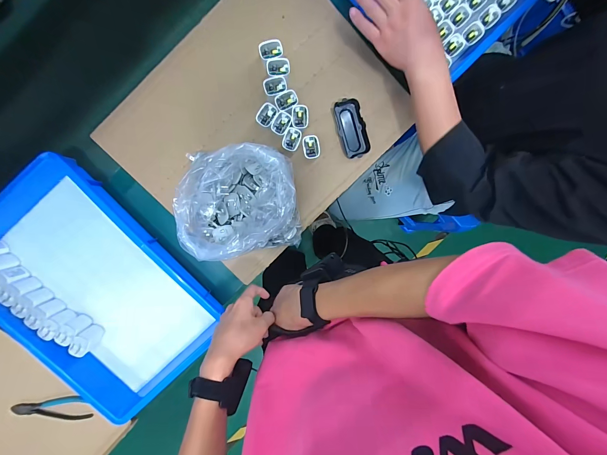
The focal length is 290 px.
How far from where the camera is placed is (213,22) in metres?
0.522

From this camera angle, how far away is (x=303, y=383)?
0.374m

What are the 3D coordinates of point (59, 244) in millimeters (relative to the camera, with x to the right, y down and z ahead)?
(-484, 35, 573)

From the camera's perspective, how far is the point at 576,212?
0.403m

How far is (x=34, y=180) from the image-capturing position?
1.679 feet

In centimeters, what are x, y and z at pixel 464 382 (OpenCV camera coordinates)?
(12.3, 11.9, 22.1)

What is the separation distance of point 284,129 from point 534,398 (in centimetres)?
50.3

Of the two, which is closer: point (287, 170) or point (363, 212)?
point (287, 170)

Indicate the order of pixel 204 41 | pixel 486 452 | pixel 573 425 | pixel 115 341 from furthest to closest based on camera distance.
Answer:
pixel 115 341, pixel 204 41, pixel 486 452, pixel 573 425

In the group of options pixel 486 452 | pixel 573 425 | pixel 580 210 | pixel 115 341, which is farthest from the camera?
pixel 115 341

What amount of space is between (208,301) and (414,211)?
0.612 meters

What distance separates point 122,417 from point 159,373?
3.52 inches

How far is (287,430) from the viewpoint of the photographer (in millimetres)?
314

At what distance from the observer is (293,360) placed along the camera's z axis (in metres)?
0.420

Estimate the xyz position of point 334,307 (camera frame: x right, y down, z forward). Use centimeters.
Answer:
(4.0, 10.4, 37.2)

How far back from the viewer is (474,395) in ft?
0.683

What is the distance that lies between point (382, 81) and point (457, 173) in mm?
241

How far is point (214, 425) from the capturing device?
35.1 cm

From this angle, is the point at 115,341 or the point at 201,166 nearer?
the point at 201,166

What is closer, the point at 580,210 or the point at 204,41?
the point at 580,210

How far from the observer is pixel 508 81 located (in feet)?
1.856

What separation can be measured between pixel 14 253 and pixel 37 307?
122 mm

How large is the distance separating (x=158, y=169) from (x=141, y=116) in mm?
103
